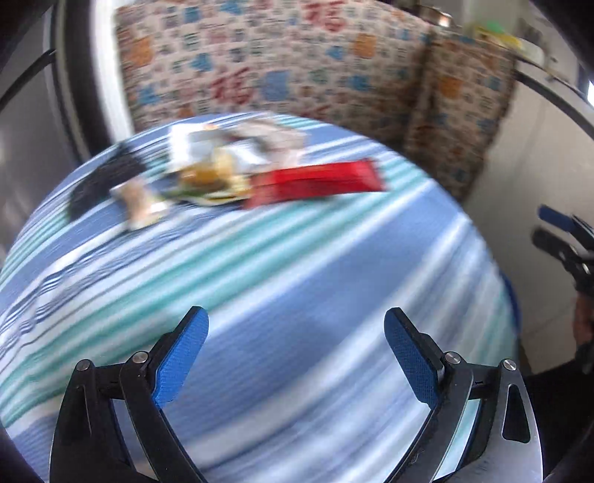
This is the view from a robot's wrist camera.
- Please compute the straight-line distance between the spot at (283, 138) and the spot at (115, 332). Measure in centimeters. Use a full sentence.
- The vector from the spot at (283, 138) to the spot at (115, 332) has a length of 22.1 cm.
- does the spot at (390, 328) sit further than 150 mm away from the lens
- No.
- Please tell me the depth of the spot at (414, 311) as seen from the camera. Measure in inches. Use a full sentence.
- From where the picture was taken, the spot at (414, 311) is about 5.8 in away.
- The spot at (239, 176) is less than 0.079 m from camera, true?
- No.
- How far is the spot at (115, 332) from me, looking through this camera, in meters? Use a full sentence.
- From where the picture was taken, the spot at (115, 332) is about 0.117 m away.
